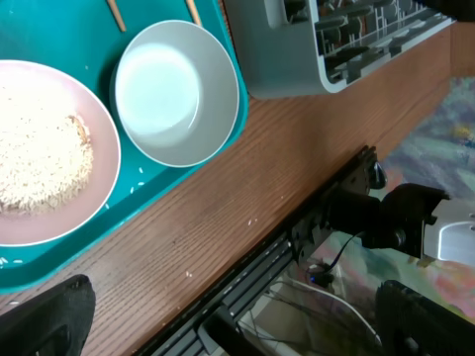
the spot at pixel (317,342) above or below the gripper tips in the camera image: below
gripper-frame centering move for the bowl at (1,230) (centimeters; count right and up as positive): -16, -6
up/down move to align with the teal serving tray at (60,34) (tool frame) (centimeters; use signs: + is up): 6
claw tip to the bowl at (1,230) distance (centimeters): 20
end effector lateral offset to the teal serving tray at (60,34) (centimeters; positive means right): -14
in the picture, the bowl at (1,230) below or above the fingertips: above
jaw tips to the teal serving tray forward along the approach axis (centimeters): 20
